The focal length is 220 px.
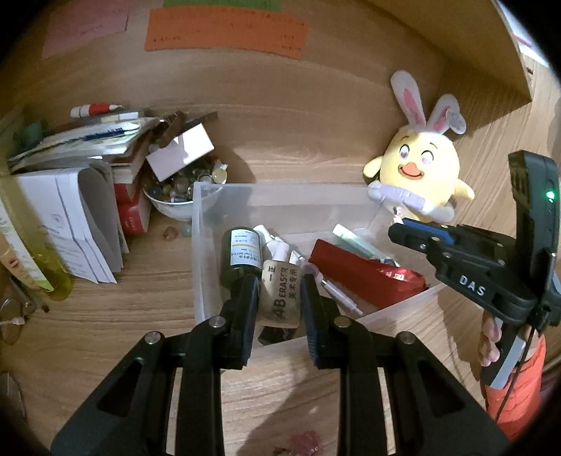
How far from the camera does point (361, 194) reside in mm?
273

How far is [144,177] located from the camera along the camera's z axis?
21.1cm

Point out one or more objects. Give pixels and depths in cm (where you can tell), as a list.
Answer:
- clear bin (210, 196)
- eraser (282, 298): 11.6 cm

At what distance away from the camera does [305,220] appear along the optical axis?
0.908 ft

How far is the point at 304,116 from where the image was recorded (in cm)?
29.9

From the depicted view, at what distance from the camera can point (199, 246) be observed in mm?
146

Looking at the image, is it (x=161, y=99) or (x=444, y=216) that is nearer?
(x=161, y=99)

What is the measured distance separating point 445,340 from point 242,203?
1.028 ft

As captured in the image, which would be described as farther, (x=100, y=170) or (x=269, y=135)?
(x=269, y=135)

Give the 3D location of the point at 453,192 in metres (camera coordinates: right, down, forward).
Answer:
(0.300, -0.061, 0.284)

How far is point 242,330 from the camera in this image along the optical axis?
7.3 centimetres

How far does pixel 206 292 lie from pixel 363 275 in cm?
14.7

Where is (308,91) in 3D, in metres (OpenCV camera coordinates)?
(0.041, -0.200, 0.271)

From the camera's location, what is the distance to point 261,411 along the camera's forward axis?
12.8 centimetres

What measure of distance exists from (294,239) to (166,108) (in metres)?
0.245

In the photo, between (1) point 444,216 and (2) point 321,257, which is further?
(1) point 444,216

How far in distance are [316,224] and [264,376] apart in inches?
7.84

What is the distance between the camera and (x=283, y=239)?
0.905ft
